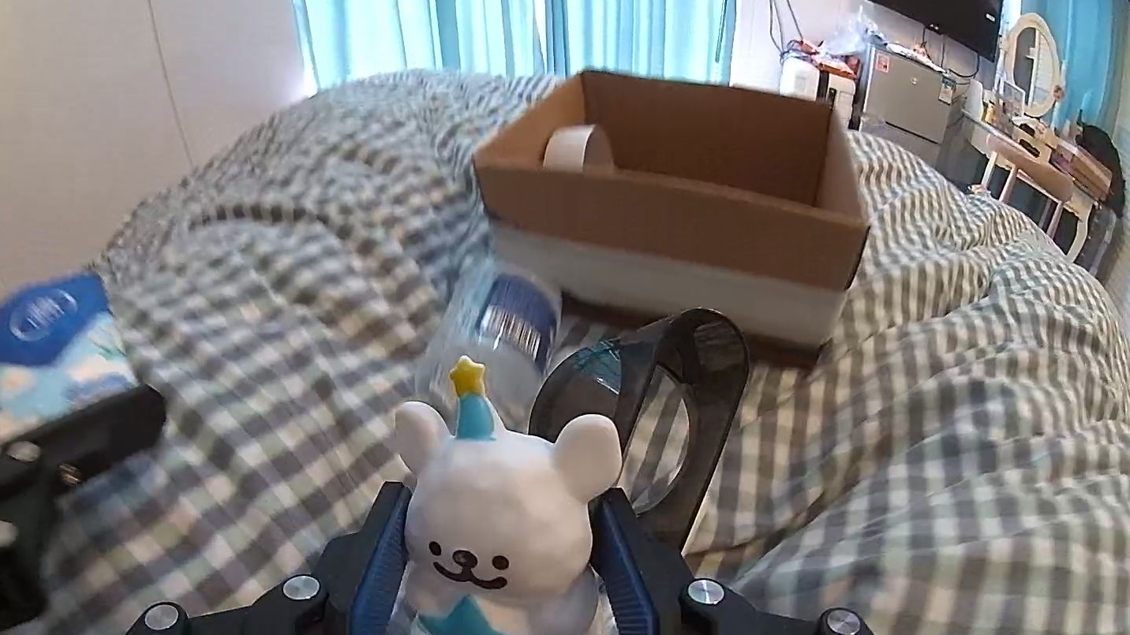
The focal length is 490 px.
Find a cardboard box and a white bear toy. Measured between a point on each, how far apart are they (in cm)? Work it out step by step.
Cardboard box: at (730, 206), depth ≈ 20.3 cm
White bear toy: at (502, 584), depth ≈ 9.5 cm
Difference across the image ≈ 16.2 cm
Depth difference = 20.3 - 9.5 = 10.8 cm
Total distance = √(difference across the image² + depth difference²) = √(16.2² + 10.8²) = 19.5 cm
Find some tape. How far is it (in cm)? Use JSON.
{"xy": [576, 149], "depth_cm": 30.6}
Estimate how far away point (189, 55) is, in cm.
56.7
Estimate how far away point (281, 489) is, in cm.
16.1
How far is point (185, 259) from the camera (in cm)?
23.4
